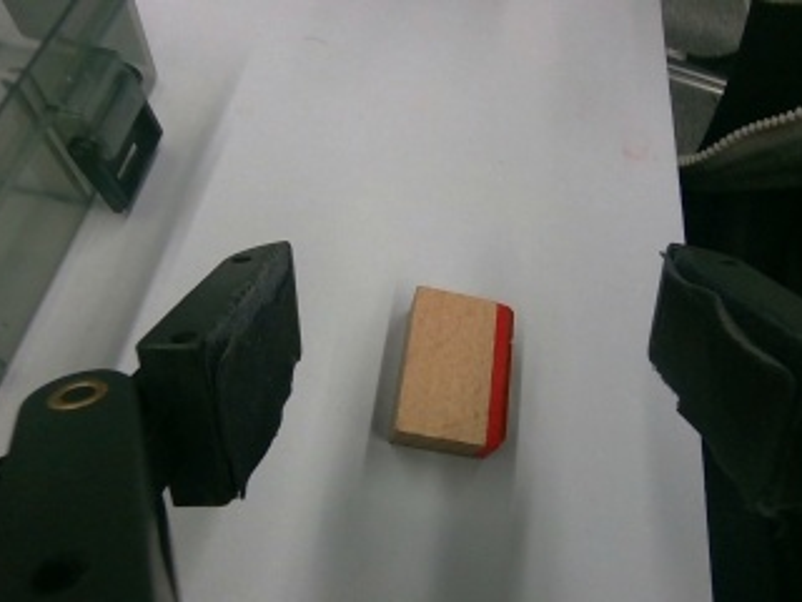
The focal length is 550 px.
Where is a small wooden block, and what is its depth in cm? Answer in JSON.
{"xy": [447, 369], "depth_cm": 12.4}
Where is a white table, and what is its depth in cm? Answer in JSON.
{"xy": [434, 124], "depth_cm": 17.7}
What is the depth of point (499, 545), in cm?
12.5
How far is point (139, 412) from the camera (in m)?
0.066
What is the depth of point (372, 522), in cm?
12.2
